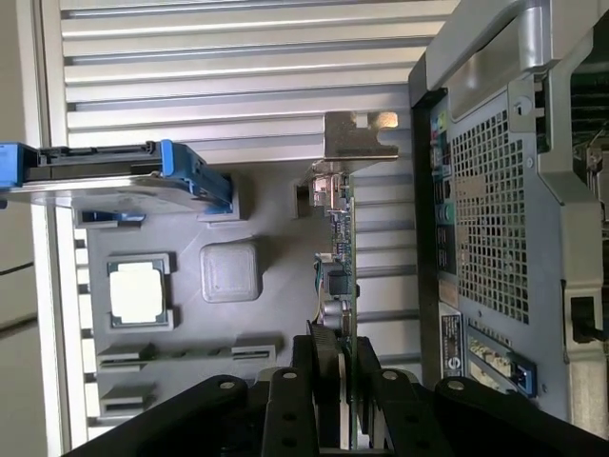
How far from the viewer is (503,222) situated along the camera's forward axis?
0.672 ft

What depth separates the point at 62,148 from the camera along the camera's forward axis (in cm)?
17.4

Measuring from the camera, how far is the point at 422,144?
30.2cm

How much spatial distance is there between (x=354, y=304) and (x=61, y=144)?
312 millimetres

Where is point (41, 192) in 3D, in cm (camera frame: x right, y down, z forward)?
(-12.9, -1.9, 18.2)

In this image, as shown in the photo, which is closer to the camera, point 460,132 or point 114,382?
point 460,132

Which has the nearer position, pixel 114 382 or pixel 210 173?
pixel 210 173

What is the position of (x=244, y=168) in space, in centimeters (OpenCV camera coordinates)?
(-5.2, -5.4, 32.3)

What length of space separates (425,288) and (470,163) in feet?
0.38

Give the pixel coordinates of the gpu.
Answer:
(340,257)

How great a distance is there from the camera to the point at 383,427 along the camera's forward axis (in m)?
0.09

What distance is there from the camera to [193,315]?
323 millimetres

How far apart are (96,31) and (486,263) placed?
14.41 inches

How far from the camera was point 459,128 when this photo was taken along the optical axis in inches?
9.97

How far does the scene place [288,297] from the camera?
1.064 feet

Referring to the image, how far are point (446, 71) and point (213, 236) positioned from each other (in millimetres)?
216

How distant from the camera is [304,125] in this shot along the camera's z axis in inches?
12.88
